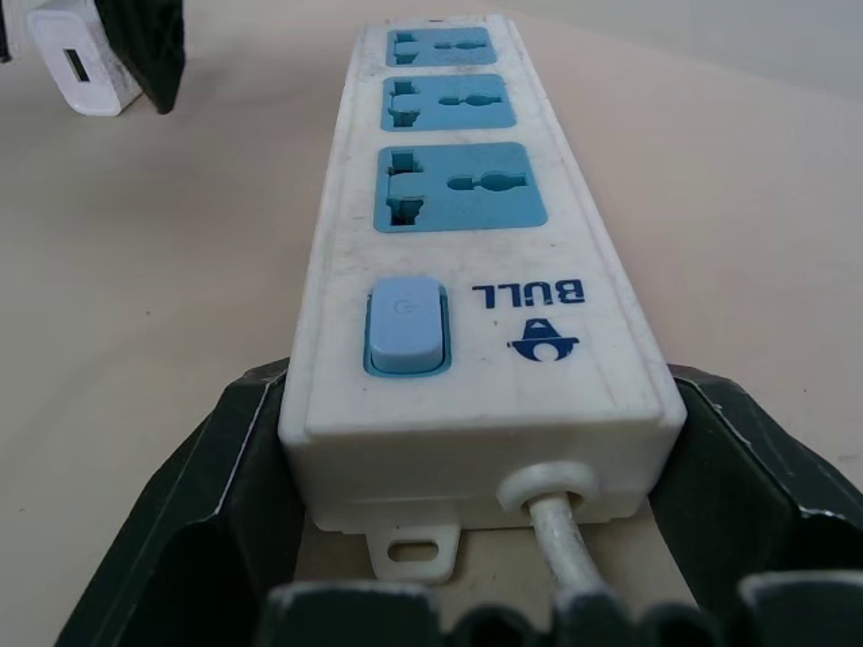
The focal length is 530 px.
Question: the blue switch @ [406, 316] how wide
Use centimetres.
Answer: 1.0 cm

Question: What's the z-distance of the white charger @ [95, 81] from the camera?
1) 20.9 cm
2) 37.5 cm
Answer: 1

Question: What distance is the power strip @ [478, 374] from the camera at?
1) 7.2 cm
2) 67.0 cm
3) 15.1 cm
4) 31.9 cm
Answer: 1

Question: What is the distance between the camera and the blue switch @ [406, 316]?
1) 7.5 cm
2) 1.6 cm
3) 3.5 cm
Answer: 1

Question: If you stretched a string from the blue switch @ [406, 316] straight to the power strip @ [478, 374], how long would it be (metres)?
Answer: 0.013 m

